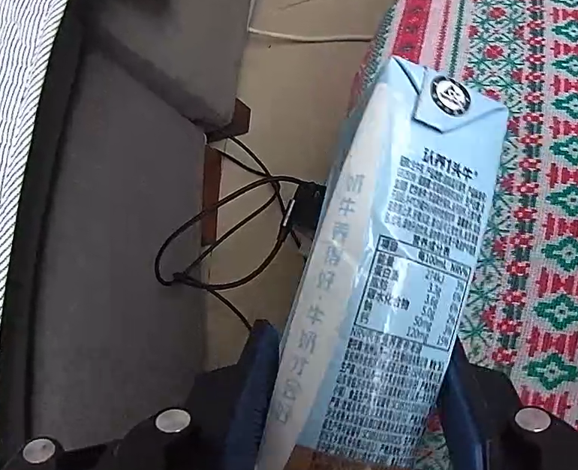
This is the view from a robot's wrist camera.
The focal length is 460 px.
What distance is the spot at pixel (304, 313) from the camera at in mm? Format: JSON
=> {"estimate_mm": 97}
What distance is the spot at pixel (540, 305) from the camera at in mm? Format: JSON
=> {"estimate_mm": 123}
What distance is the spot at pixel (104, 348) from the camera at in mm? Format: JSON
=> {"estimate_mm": 346}
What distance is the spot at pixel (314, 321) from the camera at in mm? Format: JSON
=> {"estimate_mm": 96}
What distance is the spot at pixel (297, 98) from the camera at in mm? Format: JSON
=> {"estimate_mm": 548}
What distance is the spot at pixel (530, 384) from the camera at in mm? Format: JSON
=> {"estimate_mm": 118}
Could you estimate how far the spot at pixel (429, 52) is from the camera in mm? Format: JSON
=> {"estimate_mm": 171}
